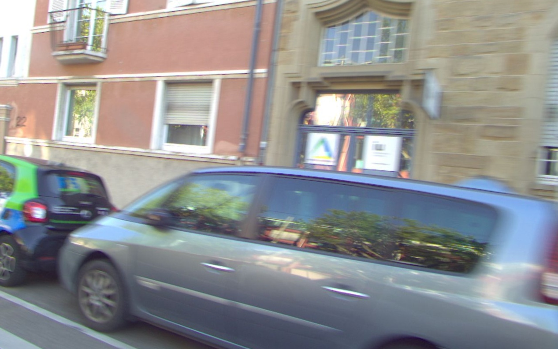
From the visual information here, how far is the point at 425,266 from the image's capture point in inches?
112

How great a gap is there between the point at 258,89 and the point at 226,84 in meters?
0.76

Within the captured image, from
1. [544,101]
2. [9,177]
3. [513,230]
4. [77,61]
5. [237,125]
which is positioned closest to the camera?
[513,230]

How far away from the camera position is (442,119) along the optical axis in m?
7.20

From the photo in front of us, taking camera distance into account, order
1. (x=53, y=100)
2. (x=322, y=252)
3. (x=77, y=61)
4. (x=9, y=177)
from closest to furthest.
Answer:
(x=322, y=252), (x=9, y=177), (x=77, y=61), (x=53, y=100)

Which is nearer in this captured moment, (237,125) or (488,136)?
(488,136)

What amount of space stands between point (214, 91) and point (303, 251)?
21.2 feet

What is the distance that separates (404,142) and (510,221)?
5.23m

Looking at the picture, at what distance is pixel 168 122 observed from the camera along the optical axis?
981 cm

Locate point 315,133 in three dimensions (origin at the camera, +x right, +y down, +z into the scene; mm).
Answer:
(679, -767, 8509)

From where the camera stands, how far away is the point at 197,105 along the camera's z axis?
9.48 metres

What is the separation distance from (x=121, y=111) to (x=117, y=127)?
1.27 feet

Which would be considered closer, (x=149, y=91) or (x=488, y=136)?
(x=488, y=136)

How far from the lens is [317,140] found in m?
8.47

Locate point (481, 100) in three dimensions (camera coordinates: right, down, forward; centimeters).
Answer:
(303, -107, 699)

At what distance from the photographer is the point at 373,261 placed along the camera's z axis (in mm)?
2953

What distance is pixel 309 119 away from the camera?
9.53 meters

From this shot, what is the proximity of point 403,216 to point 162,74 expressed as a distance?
7.92 meters

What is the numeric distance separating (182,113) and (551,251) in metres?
8.07

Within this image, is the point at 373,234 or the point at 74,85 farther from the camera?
the point at 74,85

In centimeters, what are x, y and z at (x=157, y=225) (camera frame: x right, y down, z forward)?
(-105, 43, 365)

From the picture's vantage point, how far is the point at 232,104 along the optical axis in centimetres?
893

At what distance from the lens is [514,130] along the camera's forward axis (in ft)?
22.1
